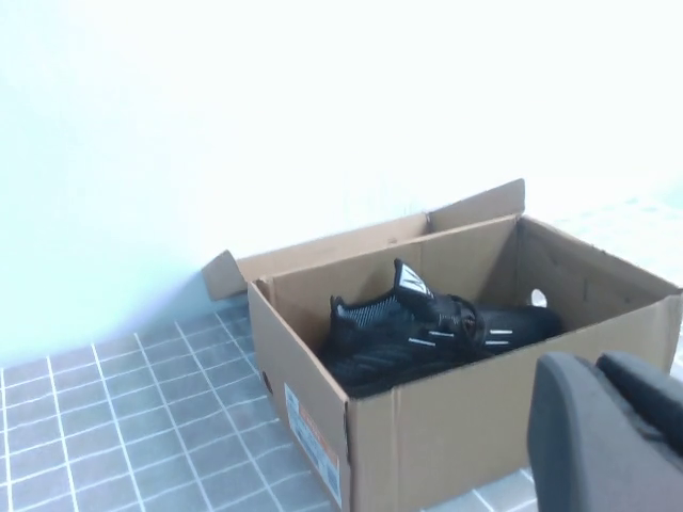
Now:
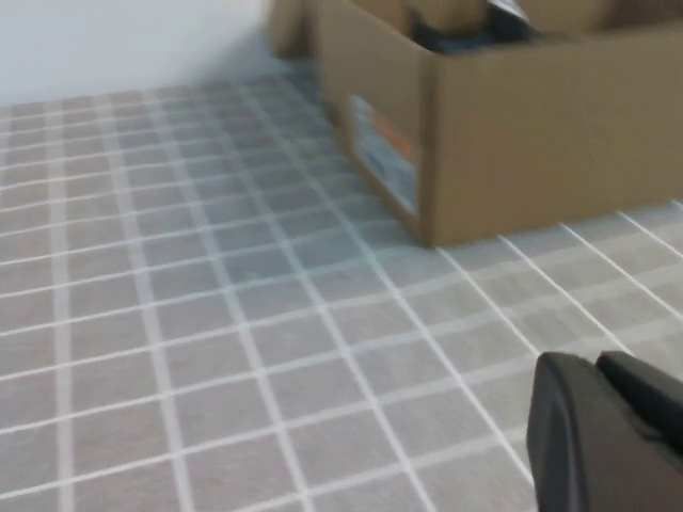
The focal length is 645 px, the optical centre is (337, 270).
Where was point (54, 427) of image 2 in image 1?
out of view
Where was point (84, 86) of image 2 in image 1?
[33, 352]
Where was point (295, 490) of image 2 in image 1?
out of view
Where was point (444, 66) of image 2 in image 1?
[352, 409]
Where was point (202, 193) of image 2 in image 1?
[150, 485]
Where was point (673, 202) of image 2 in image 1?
hidden
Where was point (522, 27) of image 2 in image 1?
[422, 299]
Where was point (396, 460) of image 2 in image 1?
out of view
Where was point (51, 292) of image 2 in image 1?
out of view
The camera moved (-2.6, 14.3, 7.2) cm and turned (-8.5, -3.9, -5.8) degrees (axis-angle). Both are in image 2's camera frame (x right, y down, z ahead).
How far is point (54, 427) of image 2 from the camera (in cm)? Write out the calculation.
In image 1: out of view, so can't triangulate
Depth ≈ 31.5 cm
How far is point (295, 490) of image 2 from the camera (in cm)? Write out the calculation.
In image 1: out of view, so can't triangulate
Depth ≈ 28.2 cm
